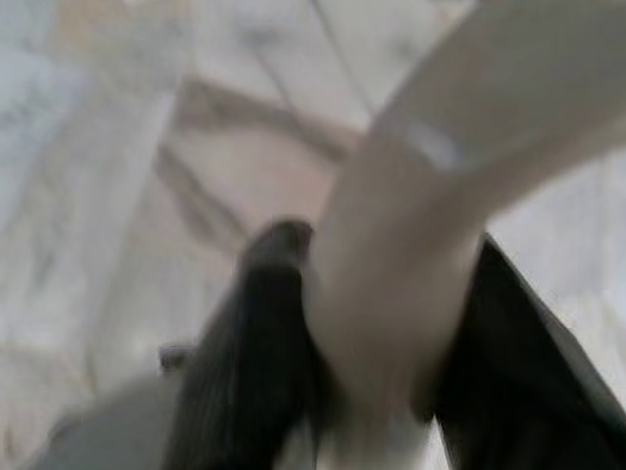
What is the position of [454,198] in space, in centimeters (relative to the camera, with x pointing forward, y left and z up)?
(7.3, -2.1, 0.5)

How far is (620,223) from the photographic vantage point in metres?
0.648

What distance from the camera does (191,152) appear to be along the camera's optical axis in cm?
68.7

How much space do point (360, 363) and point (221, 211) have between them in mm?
626

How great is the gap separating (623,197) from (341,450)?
71.9cm

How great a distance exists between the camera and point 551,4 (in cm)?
6.4

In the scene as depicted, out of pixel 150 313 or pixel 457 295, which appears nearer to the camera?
pixel 457 295

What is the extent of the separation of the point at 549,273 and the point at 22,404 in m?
0.735

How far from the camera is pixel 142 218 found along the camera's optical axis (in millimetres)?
678

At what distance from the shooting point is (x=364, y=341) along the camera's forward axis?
0.199 feet

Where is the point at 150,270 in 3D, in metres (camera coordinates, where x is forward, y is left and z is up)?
(0.667, 0.225, -0.049)

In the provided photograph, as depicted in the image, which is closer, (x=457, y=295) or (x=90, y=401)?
(x=457, y=295)

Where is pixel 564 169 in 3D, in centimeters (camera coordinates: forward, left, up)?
(7.2, -3.8, 1.0)

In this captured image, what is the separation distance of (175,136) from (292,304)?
2.228 feet

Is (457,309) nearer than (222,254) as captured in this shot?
Yes

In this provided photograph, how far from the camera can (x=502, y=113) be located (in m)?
0.068

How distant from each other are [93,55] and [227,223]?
36.6 centimetres

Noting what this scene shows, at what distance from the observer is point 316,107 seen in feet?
2.251

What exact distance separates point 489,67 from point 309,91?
2.129 feet

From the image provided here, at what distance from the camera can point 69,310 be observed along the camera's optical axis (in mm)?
668

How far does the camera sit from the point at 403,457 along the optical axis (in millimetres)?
75
